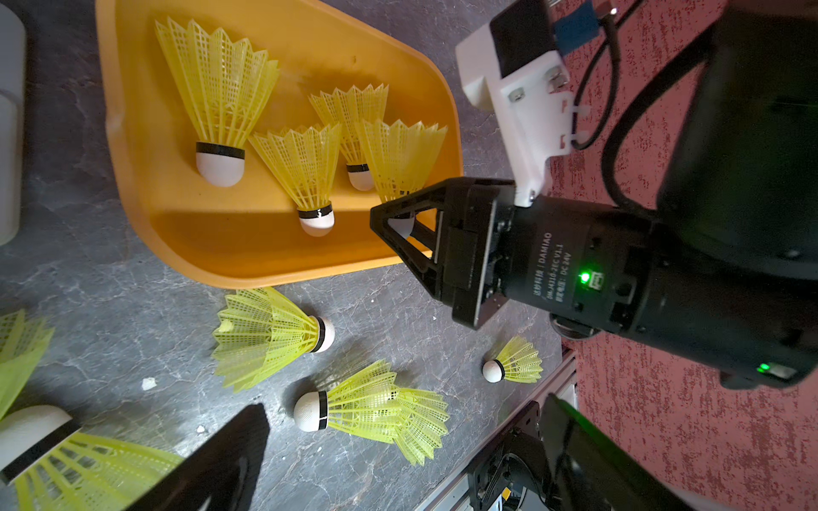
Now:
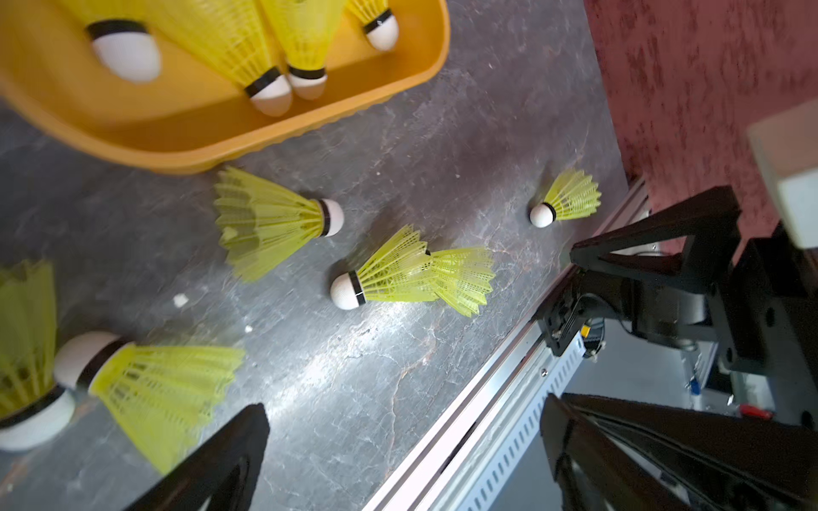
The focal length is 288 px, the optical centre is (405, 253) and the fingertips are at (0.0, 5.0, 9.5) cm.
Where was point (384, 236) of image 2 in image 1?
[359, 359]
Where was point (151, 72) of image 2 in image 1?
[230, 184]
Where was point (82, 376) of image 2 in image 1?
[13, 463]
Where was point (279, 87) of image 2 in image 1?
[327, 220]
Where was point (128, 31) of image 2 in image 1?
[230, 156]
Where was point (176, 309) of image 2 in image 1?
[139, 392]
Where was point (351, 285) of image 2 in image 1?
[319, 407]
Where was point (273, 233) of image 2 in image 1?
[272, 336]
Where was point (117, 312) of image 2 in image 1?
[78, 383]
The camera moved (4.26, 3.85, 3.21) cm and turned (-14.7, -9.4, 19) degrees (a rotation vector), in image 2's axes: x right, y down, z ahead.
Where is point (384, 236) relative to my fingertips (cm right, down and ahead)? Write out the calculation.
In image 1: (359, 359)
Lens distortion: small, but non-square pixels can throw off triangulation
Depth: about 26.0 cm
Right of the camera = (x - centre x) * depth / focal length = (384 - 405) * 26.0 / 288 = -1.9 cm
Down from the camera = (y - centre y) * depth / focal length = (236 - 253) * 26.0 / 288 = -1.5 cm
Offset = (right, down, depth) - fingertips = (-1.9, -1.5, 26.0) - (0.0, 5.0, 9.5) = (-1.9, -6.5, 16.5) cm
Between the fingers? no
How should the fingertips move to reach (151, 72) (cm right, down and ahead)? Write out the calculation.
In image 1: (230, 184)
Lens distortion: small
Corrected for the turn = (230, 184) rotated by (14.7, 9.4, -19) degrees = (255, 165)
Disparity in x = 255 - 151 = 104 px
Pixels from centre = 255 - 405 = -150 px
Depth = (focal length * move right - pixels from centre * move ahead) / disparity = (288 * 4.26 - (-150) * 3.21) / 104 = (1226.88 - (-481.5)) / 104 = 1708.38 / 104 = 16.4 cm
Right of the camera: about -14.5 cm
Down from the camera: about -9.7 cm
Offset = (right, down, depth) - fingertips = (-14.5, -9.7, 16.4) - (0.0, 5.0, 9.5) = (-14.5, -14.7, 6.9) cm
Between the fingers? no
